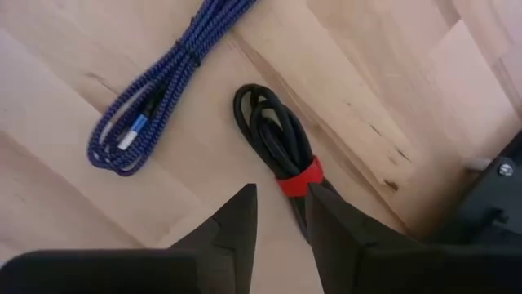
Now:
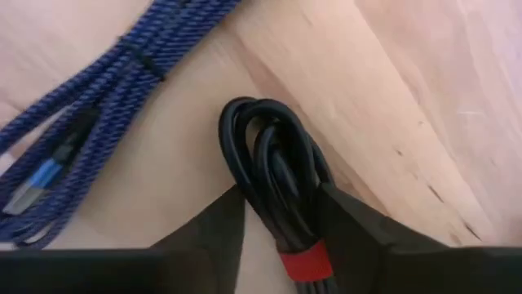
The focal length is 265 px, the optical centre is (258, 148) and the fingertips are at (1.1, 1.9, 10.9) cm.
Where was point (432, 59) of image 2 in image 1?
[363, 42]
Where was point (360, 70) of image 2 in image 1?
[317, 52]
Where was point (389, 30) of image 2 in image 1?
[333, 25]
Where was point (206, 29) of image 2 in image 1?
[225, 31]
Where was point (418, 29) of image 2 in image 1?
[351, 23]
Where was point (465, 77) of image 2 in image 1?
[385, 52]
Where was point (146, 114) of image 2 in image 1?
[192, 88]
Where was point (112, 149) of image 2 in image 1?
[174, 109]
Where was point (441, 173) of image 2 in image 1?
[378, 116]
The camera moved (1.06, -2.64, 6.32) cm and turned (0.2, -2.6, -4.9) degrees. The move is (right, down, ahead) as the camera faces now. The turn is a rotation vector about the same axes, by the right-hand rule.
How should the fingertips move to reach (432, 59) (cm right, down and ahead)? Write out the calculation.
Same point in image 1: (363, 42)
Lens distortion: small
Without the rotation = (363, 42) rotated by (-0.2, 2.6, 4.9) degrees = (386, 51)
Disparity in x = 386 - 432 = -46 px
Pixels from centre = 386 - 258 = 128 px
Depth = (focal length * move right - pixels from centre * move ahead) / disparity = (265 * 1.06 - 128 * 6.32) / (-46) = (280.9 - 808.96) / (-46) = -528.06 / (-46) = 11.5 cm
Right of the camera ≈ 7.7 cm
Down from the camera ≈ -3.9 cm
Offset = (right, down, depth) - fingertips = (7.7, -3.9, 11.5) - (1.1, 1.9, 10.9) = (6.6, -5.8, 0.6) cm
Between the fingers? no
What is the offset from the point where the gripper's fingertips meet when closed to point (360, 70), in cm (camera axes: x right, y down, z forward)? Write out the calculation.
Same point in image 1: (317, 52)
Lens distortion: small
Without the rotation = (317, 52) rotated by (-0.2, 2.6, 4.9) degrees = (338, 58)
Disparity in x = 338 - 360 = -22 px
Pixels from centre = 338 - 258 = 80 px
Depth = (focal length * move right - pixels from centre * move ahead) / disparity = (265 * 1.06 - 80 * 6.32) / (-22) = (280.9 - 505.6) / (-22) = -224.7 / (-22) = 10.2 cm
Right of the camera = (x - centre x) * depth / focal length = (360 - 258) * 10.2 / 265 = 3.9 cm
Down from the camera = (y - centre y) * depth / focal length = (70 - 148) * 10.2 / 265 = -3.0 cm
Offset = (right, down, depth) - fingertips = (3.9, -3.0, 10.2) - (1.1, 1.9, 10.9) = (2.8, -4.9, -0.7) cm
Between the fingers? no
